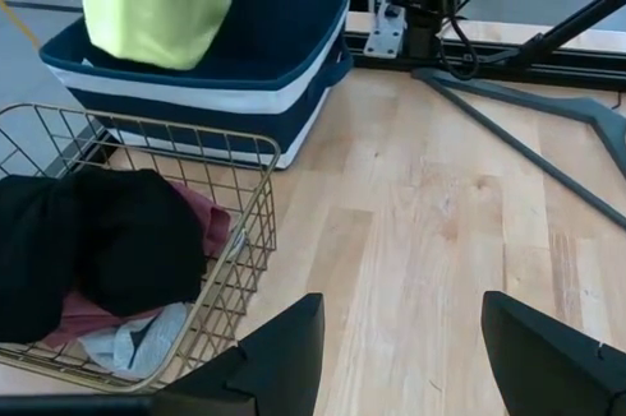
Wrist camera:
If I'm the end effector, what's the offset to the maroon cloth located at (84, 318) from my fingertips?
A. left: 0.230 m, down: 0.118 m and forward: 0.184 m
B. left: 0.230 m, up: 0.118 m and forward: 0.184 m
C. right: 0.230 m, down: 0.118 m and forward: 0.184 m
D. right: 0.230 m, up: 0.118 m and forward: 0.184 m
A
